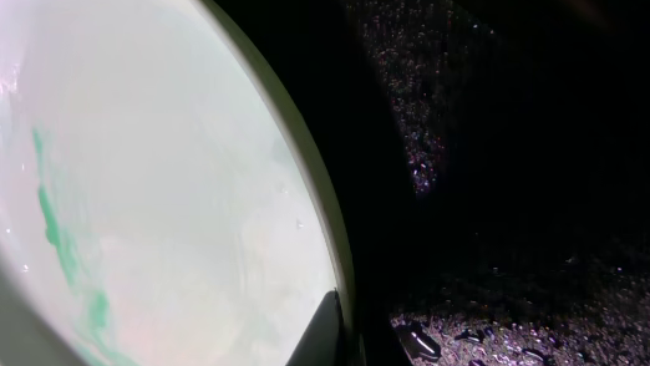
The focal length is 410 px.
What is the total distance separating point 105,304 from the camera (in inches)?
6.03

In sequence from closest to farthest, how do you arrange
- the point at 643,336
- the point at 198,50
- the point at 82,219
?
the point at 643,336 < the point at 198,50 < the point at 82,219

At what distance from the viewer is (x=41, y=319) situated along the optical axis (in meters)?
0.173

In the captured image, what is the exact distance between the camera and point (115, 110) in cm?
11.8

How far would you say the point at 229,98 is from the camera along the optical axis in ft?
0.322

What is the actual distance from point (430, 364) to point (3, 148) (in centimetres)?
16.2

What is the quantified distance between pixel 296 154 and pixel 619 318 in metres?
0.072

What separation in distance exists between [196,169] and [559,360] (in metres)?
0.098

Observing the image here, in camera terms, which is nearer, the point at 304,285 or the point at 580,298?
the point at 580,298

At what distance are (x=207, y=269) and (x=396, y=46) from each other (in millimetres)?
83

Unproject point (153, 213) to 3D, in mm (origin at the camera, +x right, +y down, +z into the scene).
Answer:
(-51, 9, 124)

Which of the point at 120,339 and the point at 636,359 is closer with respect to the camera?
the point at 636,359

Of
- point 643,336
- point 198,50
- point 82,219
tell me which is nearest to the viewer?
point 643,336

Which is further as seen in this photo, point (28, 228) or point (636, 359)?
point (28, 228)

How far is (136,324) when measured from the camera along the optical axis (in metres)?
0.148

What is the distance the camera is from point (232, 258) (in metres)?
0.115

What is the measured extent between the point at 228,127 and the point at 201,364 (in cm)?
8.5

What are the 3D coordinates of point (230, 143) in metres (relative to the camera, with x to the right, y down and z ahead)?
(-0.023, -0.010, 0.102)

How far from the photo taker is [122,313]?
150mm

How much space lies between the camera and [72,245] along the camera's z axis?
150 millimetres

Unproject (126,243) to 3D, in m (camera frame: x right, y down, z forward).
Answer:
(-0.065, 0.020, 0.136)

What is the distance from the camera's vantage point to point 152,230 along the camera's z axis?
12.7 centimetres
